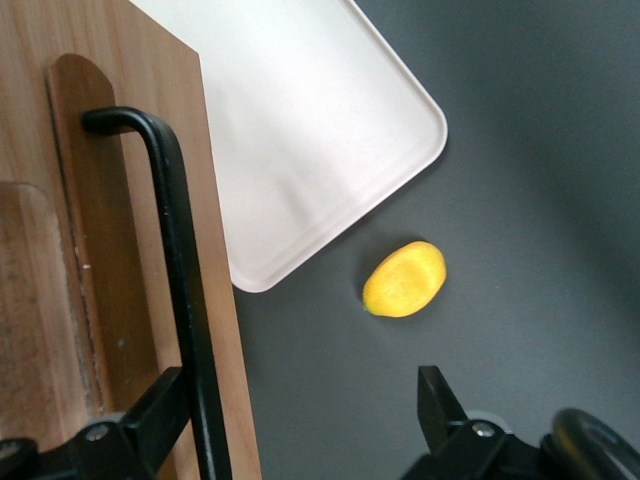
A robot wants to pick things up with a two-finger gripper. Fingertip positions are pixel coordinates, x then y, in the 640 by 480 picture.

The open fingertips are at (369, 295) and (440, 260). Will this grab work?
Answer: No

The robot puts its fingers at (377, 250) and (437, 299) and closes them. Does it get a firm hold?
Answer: Yes

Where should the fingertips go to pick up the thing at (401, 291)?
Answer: [[375, 250], [432, 305]]

